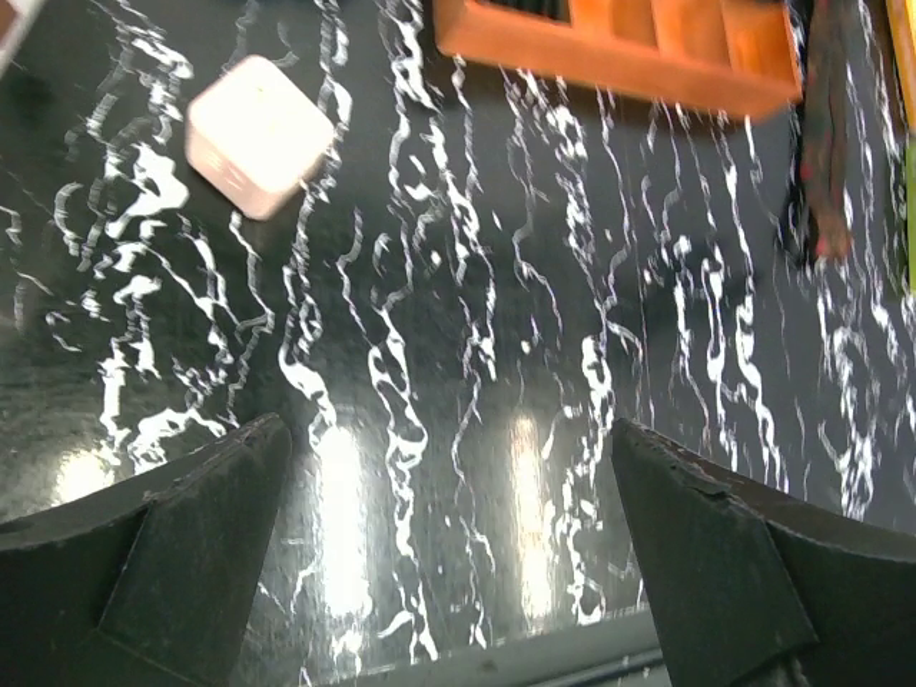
left or right from the jaws to the small cube:
Left
forward gap from fingertips along the gripper's axis to the small cube:
184 millimetres
